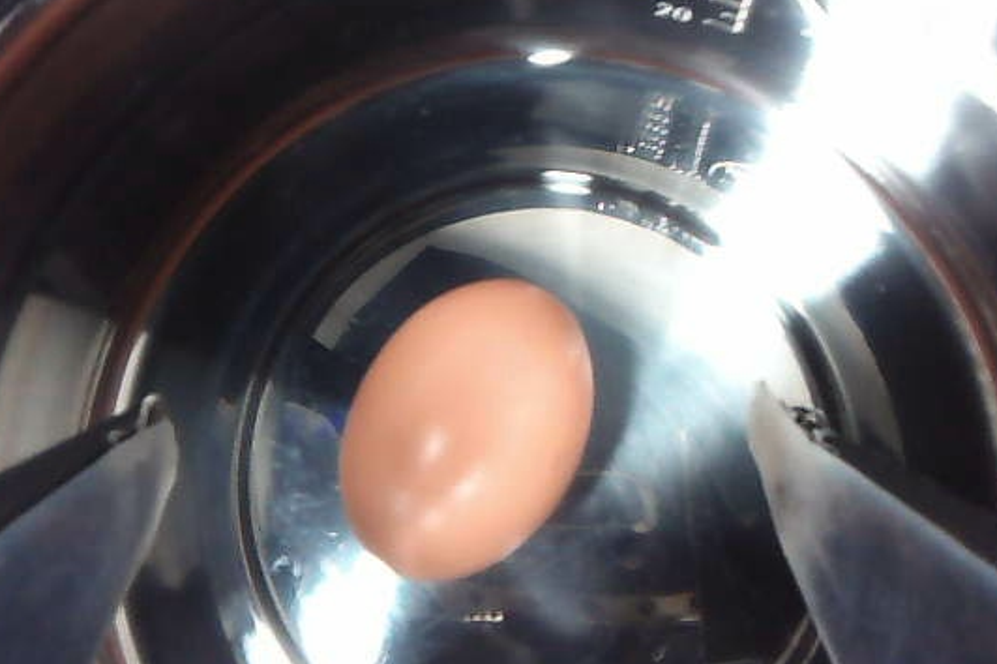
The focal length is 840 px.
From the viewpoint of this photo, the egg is 5.6 in away.
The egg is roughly 1.7 in across.
